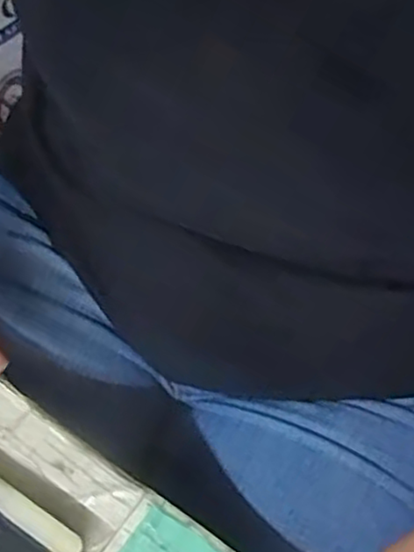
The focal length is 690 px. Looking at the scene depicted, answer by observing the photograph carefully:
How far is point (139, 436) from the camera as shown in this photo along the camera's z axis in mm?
433

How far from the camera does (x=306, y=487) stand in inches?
13.76

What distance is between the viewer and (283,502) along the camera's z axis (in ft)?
1.13

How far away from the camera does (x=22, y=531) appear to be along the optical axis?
0.862ft

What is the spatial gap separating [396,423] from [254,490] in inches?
3.37

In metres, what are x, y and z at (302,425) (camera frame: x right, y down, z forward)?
(0.051, 0.082, 0.378)

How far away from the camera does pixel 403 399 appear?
1.293 ft

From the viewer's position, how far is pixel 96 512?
0.941 ft

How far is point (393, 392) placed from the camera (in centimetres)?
38.4

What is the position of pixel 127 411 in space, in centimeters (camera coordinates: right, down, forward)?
(-5.1, 8.8, 43.7)

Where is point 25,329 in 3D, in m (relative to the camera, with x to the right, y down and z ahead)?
(-0.100, 0.029, 0.372)

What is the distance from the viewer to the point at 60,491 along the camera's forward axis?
0.29 m

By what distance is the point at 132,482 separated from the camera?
29.4 cm

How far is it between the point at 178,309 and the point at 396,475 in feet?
0.47
